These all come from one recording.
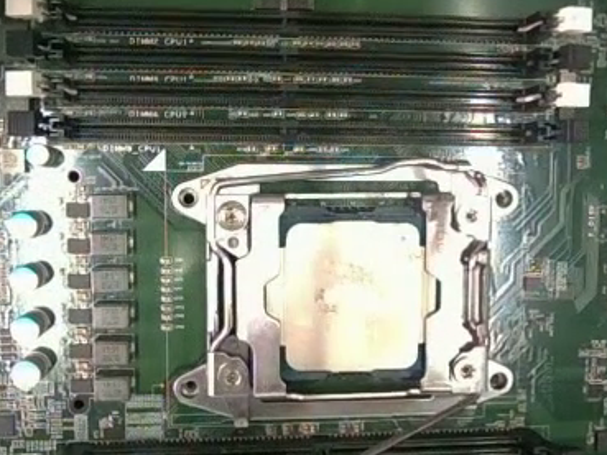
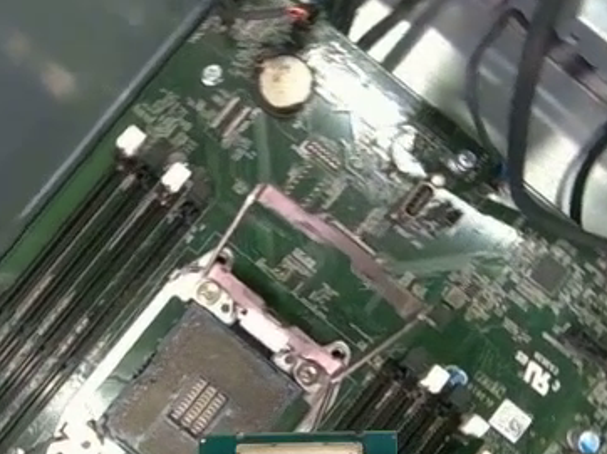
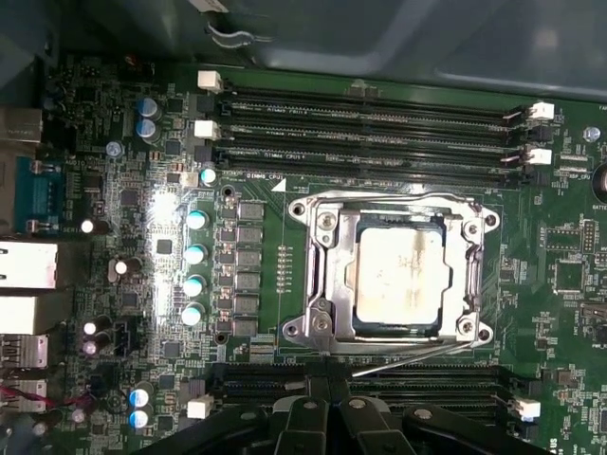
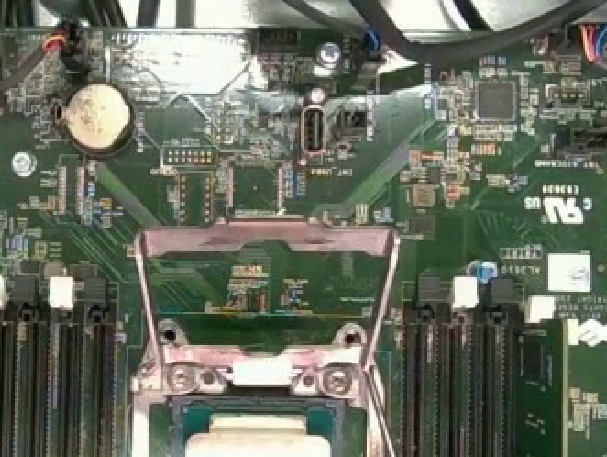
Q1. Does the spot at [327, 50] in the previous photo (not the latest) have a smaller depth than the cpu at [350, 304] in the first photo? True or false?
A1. true

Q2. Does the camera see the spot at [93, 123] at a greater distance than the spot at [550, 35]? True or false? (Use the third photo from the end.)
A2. true

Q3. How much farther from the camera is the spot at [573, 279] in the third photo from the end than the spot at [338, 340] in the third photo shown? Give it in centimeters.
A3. 8.3 centimeters

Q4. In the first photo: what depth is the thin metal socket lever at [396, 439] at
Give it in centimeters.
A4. 20.2 centimeters

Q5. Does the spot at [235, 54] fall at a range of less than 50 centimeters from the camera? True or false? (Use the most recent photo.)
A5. true

